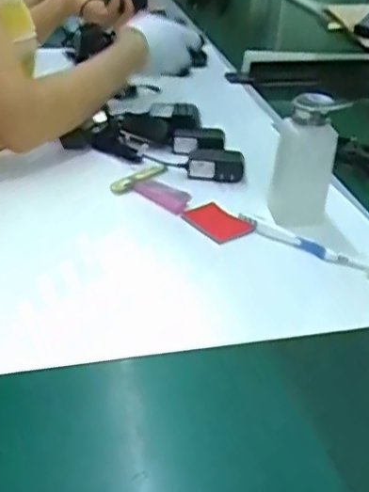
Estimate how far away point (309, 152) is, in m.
0.601
